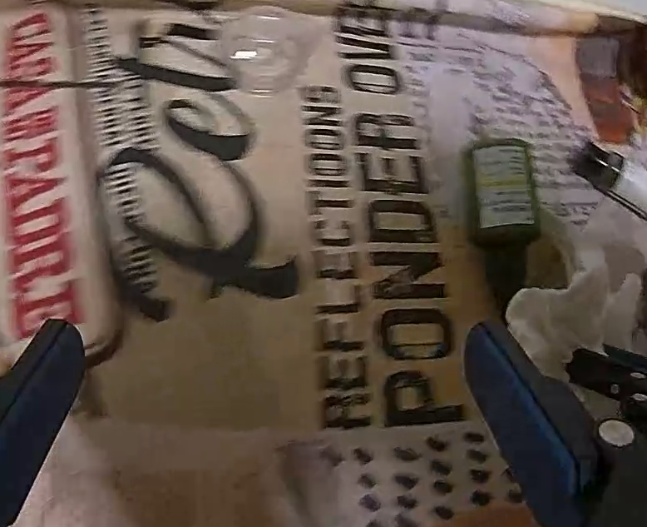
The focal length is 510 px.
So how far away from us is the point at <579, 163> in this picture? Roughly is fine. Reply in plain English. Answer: The depth of the point at <579, 163> is 31cm.
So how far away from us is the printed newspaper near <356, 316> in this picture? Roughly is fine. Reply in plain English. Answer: The depth of the printed newspaper near <356, 316> is 24cm.
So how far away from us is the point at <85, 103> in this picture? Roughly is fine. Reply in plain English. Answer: The depth of the point at <85, 103> is 27cm.
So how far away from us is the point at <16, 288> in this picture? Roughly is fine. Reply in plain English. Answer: The depth of the point at <16, 288> is 22cm.
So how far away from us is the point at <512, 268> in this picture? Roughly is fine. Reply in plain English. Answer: The depth of the point at <512, 268> is 27cm.
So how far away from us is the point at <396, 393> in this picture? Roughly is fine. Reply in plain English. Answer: The depth of the point at <396, 393> is 23cm.
